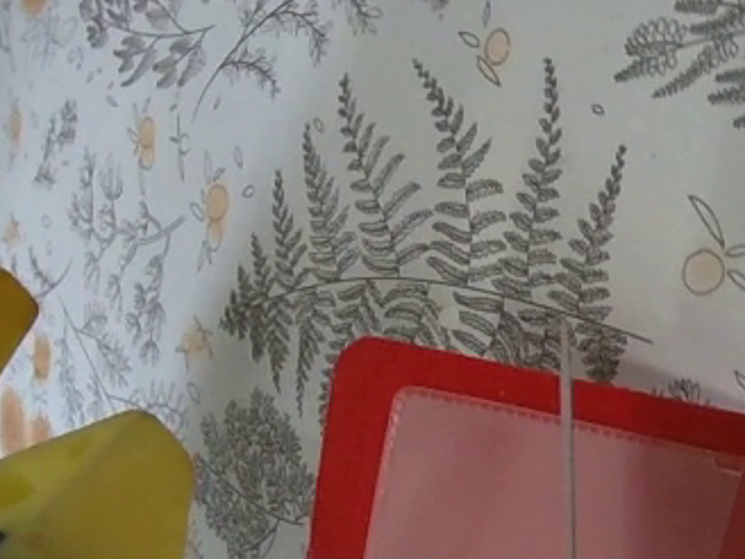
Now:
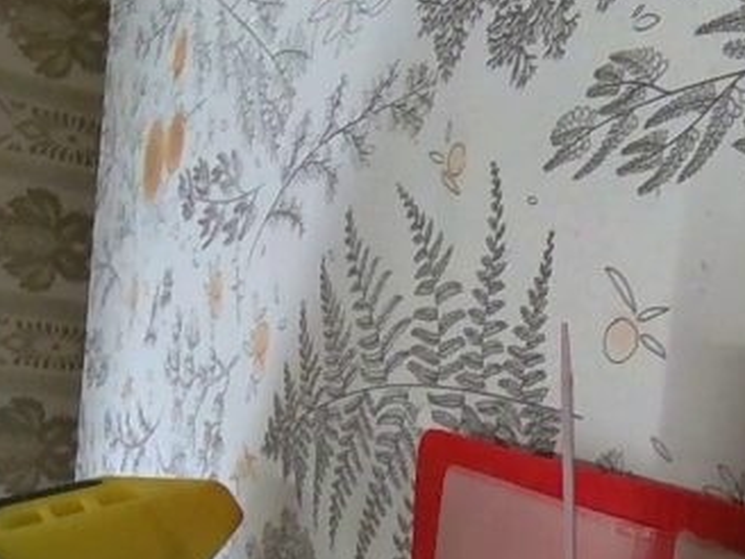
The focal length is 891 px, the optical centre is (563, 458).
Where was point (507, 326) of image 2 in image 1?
[561, 237]
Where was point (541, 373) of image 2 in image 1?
[603, 292]
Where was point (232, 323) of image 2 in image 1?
[173, 179]
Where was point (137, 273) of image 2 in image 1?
[17, 99]
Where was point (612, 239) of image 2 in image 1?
[698, 168]
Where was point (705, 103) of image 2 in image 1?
out of view
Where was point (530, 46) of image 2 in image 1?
out of view
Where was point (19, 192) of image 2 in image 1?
out of view
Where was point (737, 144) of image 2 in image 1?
out of view
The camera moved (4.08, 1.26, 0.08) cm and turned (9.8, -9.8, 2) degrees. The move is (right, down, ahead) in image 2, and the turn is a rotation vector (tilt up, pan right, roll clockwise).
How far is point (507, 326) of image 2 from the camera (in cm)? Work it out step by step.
Match in image 1: (561, 237)
Lens distortion: small
Corrected for the turn = (561, 237) rotated by (-9.8, 9.8, -2) degrees = (708, 390)
Parallax in x = 708 - 507 = 201 px
Pixels from centre = 708 - 563 = 145 px
Depth = (focal length * move right - pixels from centre * move ahead) / parallax = (891 * 4.08 - 145 * 0.08) / 201 = (3635.28 - 11.6) / 201 = 3623.68 / 201 = 18.0 cm
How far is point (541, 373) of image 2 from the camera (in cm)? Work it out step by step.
Match in image 1: (603, 292)
Lens distortion: small
Corrected for the turn = (603, 292) rotated by (-9.8, 9.8, -2) degrees = (753, 441)
Parallax in x = 753 - 541 = 212 px
Pixels from centre = 753 - 563 = 190 px
Depth = (focal length * move right - pixels from centre * move ahead) / parallax = (891 * 4.08 - 190 * 0.08) / 212 = (3635.28 - 15.2) / 212 = 3620.08 / 212 = 17.1 cm
